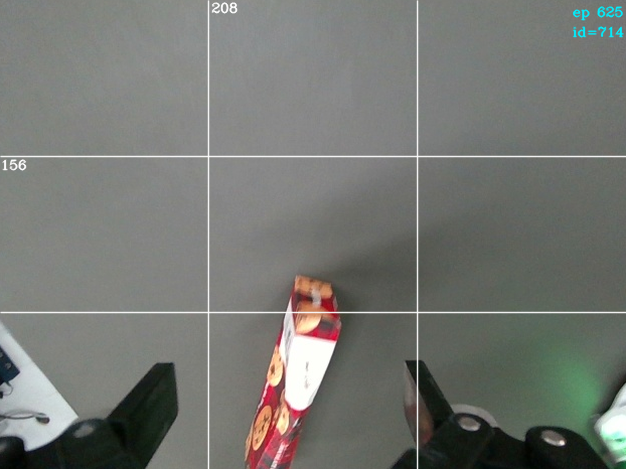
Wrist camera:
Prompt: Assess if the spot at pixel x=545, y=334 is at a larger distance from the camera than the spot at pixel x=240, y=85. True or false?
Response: true

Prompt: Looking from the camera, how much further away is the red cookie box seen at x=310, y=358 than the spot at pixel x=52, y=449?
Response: 0.266m

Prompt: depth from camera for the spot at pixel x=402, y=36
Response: 0.359m

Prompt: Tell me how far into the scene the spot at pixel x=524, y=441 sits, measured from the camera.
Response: 0.101m

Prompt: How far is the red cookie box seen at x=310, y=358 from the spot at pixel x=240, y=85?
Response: 0.266m

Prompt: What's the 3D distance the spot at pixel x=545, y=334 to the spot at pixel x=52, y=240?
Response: 0.571m

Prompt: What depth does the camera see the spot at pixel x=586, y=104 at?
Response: 0.383m

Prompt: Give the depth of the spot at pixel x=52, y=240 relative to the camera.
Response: 0.412m

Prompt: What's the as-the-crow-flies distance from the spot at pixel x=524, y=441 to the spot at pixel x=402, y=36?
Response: 0.352m

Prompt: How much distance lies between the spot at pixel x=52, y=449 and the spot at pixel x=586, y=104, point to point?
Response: 0.477m

